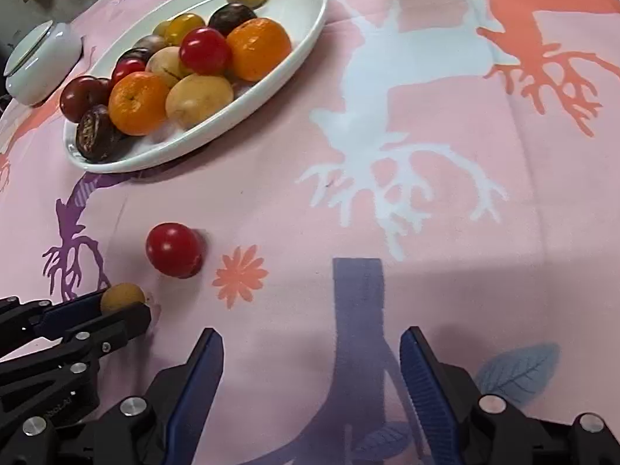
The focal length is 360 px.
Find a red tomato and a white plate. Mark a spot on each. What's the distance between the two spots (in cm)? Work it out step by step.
Red tomato: at (173, 248), depth ≈ 18.3 cm
White plate: at (296, 4), depth ≈ 26.2 cm
Difference in the image plane ≈ 21.7 cm
Depth difference = 26.2 − 18.3 = 7.9 cm
Total distance = √(difference in the image plane² + depth difference²) = √(21.7² + 7.9²) = 23.1 cm
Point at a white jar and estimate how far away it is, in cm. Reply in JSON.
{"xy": [49, 52], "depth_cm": 35.2}
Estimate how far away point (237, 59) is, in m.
0.21
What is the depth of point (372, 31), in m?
0.23
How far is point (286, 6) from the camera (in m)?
0.27
